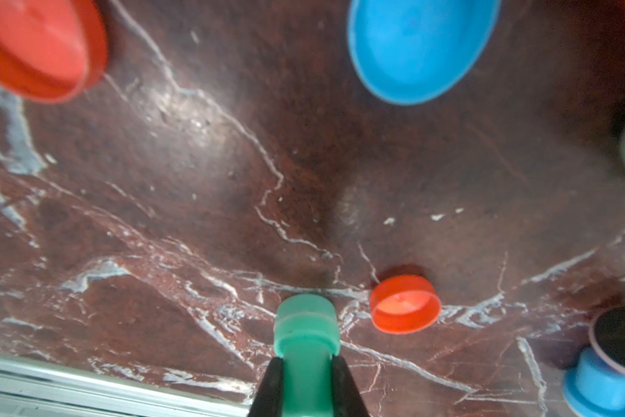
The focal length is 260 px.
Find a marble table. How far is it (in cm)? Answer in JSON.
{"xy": [183, 197], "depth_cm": 7.8}
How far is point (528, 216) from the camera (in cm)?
8.3
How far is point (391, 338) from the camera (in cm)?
12.5
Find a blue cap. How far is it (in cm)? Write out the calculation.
Location: (422, 47)
Edges: (349, 52), (481, 52)
Size in the image = 481 − 349 = 132 px
True size ≈ 2.6 cm
Depth = focal length × true size / size in the image = 260 × 2.6 / 132 = 5.1 cm
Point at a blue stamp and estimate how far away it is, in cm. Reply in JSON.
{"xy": [600, 389], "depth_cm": 12.3}
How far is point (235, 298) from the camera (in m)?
0.106
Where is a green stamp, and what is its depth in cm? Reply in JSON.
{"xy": [307, 354], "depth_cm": 8.7}
